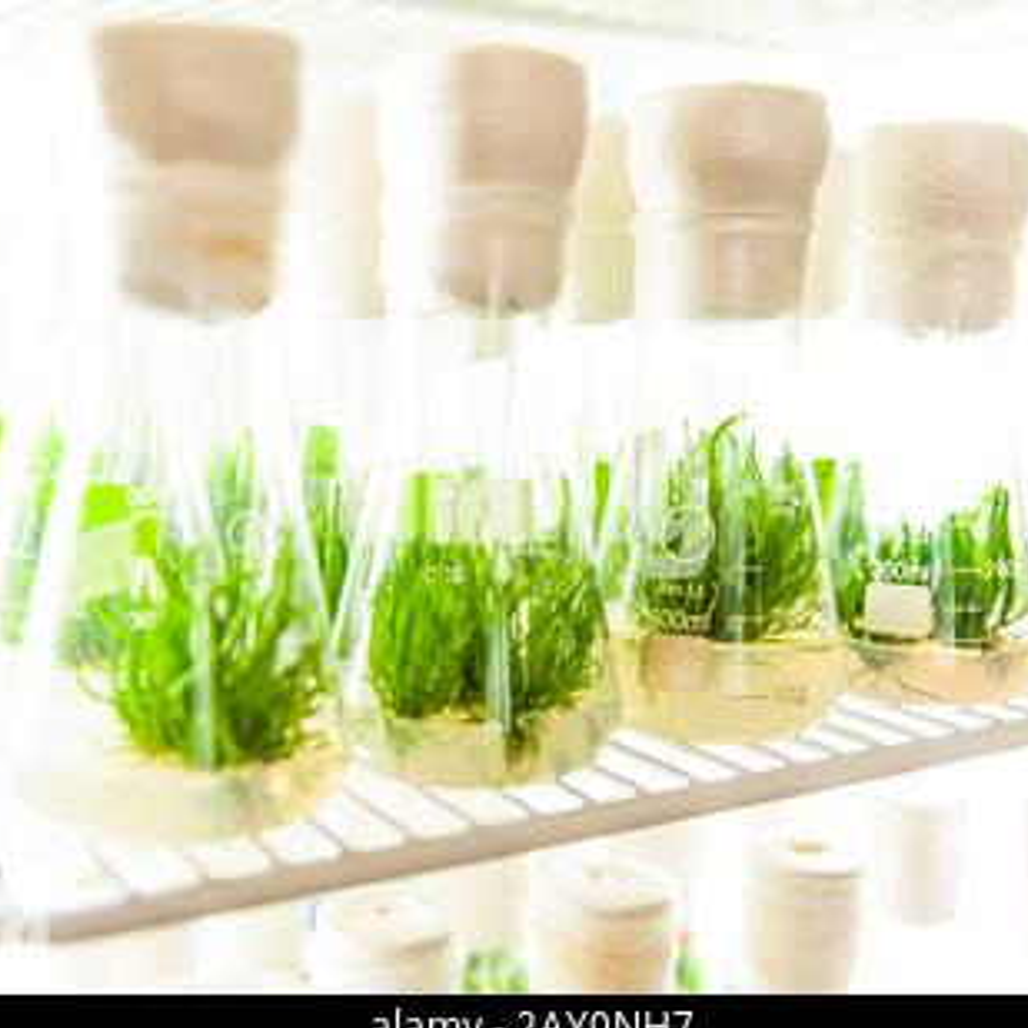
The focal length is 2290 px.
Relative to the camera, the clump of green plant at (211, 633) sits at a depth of 0.598 metres.
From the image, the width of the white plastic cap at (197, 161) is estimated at 0.043 metres.
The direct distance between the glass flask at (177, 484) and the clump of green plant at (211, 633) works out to 0.044 metres.
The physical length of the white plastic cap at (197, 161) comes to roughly 0.072 metres.
